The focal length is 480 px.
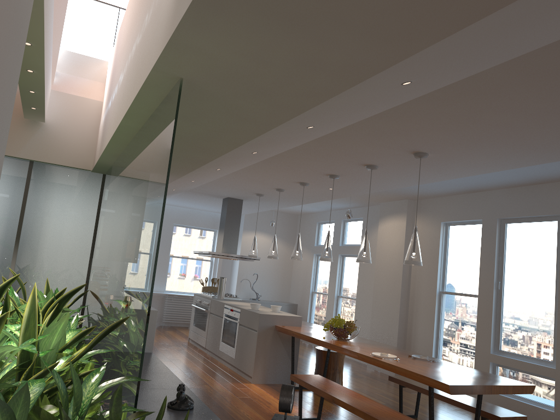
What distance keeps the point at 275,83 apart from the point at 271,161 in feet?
9.33

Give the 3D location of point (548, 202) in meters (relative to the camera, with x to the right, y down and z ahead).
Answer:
(3.08, -0.09, 5.57)

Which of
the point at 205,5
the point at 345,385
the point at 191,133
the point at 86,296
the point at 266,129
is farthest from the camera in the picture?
the point at 345,385

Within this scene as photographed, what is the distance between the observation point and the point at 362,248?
482cm

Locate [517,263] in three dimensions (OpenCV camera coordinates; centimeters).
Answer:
(289, 65, 590)

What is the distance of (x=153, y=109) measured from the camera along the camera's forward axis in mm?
3038

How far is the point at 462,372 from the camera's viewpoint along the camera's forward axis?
13.0ft

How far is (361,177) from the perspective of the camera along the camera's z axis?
18.2ft

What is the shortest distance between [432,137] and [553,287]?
2861 mm

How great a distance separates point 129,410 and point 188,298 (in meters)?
8.43

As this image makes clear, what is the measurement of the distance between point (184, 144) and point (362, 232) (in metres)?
5.51

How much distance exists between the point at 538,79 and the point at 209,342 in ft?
20.0

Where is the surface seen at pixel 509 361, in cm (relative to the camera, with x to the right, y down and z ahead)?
(270, 178, 570)

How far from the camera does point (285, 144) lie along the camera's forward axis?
4.15m

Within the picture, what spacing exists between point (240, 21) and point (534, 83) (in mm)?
1761

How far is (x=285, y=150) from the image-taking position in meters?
4.69

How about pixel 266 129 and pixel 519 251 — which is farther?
pixel 519 251

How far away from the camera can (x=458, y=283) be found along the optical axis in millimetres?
6729

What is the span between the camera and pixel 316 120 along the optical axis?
3153mm

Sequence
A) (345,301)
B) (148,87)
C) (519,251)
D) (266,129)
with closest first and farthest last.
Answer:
(148,87) < (266,129) < (519,251) < (345,301)

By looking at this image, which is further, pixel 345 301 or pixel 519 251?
pixel 345 301

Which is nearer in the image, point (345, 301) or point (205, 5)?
point (205, 5)

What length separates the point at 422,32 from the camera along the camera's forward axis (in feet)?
5.83
